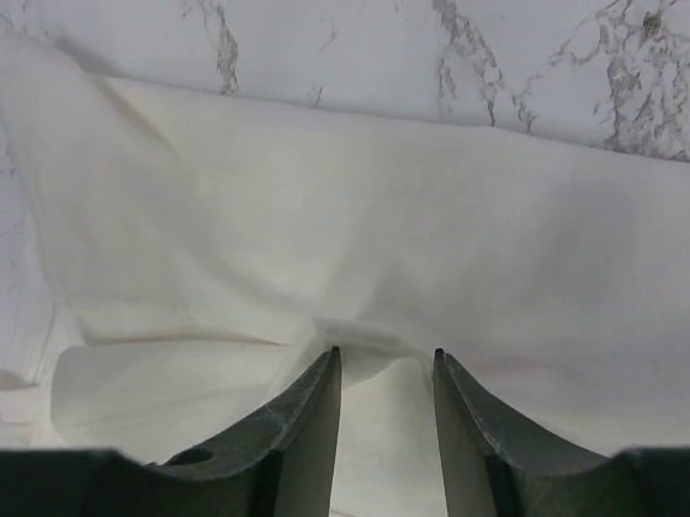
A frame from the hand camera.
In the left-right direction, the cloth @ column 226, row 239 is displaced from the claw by 6.3 cm to the left.
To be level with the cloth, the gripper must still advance 6.0 cm.
